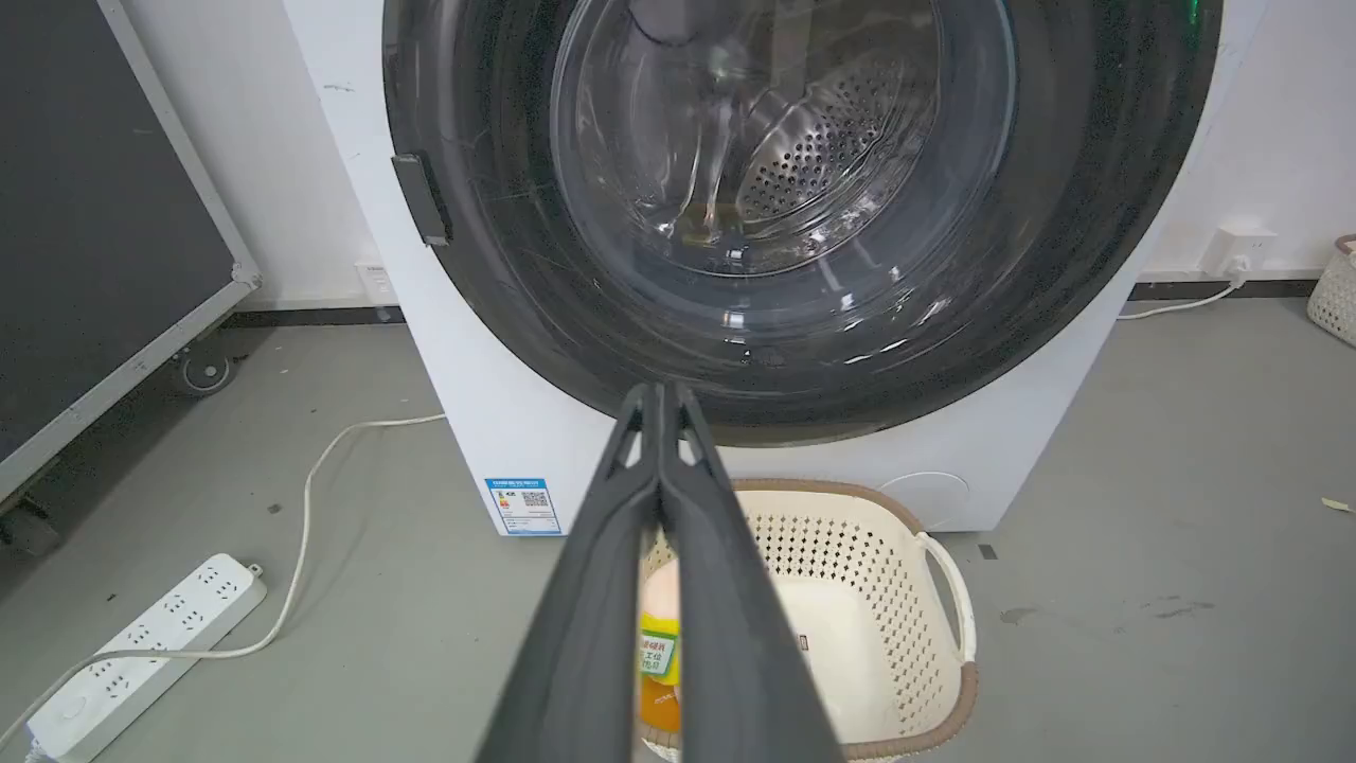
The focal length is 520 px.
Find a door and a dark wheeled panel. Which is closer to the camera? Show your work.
Door: at (1059, 212), depth ≈ 32.7 cm
Dark wheeled panel: at (95, 232), depth ≈ 71.6 cm
Depths: 32.7 < 71.6
Closer to the camera: door
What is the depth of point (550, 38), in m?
0.32
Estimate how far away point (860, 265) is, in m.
0.43
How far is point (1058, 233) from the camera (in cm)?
33.3
